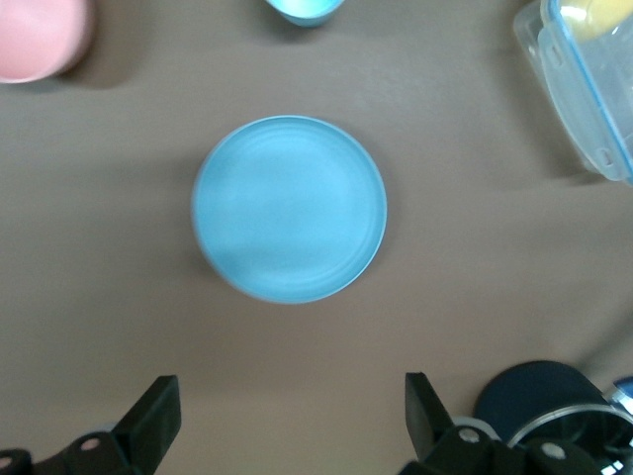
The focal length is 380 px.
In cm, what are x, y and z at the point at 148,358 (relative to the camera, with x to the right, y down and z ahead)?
(-21.1, 14.8, 47.1)

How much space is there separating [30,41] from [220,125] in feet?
0.61

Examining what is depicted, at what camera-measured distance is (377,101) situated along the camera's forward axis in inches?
15.18

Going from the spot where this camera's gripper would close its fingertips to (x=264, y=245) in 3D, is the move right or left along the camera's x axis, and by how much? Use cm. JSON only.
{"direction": "left", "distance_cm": 5.0}

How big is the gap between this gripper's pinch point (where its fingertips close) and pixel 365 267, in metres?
0.27

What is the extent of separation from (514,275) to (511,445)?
0.19 m

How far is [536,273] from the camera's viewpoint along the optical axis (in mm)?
443

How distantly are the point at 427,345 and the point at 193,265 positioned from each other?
0.977 feet

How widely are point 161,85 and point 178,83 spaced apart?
17 mm

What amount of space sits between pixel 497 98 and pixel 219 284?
0.36m

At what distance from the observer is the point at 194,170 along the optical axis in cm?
40.5

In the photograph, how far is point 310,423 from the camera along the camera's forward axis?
1.652 feet

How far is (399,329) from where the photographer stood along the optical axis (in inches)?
18.26

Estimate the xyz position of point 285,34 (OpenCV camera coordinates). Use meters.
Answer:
(-0.032, -0.197, 0.366)

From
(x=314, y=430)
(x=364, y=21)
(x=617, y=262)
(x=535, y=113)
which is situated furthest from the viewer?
(x=314, y=430)

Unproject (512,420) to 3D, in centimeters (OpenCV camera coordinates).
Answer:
(21.9, 20.5, 42.8)

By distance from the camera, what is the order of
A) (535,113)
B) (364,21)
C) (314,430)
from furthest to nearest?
(314,430) > (535,113) > (364,21)

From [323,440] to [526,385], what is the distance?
267 mm

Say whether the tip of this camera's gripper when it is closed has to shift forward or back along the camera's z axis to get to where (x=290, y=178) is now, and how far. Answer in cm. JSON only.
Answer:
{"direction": "forward", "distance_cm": 24.3}

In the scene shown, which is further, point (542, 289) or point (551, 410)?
point (542, 289)

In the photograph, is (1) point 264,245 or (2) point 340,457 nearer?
(1) point 264,245

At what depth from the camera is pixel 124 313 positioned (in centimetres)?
45.3

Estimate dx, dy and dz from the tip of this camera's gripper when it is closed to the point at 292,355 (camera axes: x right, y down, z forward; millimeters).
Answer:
(-22, 85, 309)

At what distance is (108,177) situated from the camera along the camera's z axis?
40.6 cm

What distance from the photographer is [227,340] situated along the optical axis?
1.528 feet

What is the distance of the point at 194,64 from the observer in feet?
1.23

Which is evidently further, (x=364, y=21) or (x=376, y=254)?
(x=376, y=254)
